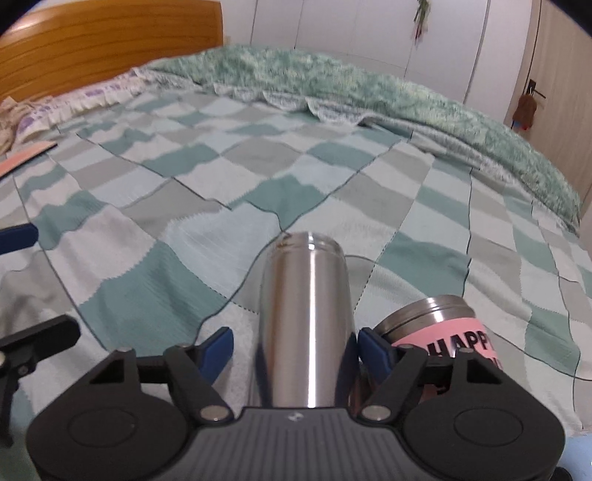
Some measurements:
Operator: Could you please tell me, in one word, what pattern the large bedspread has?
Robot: Checked
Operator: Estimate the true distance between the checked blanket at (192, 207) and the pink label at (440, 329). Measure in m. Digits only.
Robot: 0.277
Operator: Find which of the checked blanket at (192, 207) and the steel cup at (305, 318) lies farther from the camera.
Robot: checked blanket
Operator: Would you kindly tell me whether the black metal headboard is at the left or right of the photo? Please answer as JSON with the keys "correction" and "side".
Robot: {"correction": "The headboard is brown and looks wooden, not black metal.", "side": "left"}
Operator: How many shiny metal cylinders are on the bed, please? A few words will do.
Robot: Two metal cylinders
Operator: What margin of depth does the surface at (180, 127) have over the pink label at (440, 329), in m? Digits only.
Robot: 0.384
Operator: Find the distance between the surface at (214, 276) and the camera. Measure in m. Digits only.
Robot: 0.221
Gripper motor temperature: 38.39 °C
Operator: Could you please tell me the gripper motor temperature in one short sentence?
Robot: The gripper motor temperature is 38.39 °C.
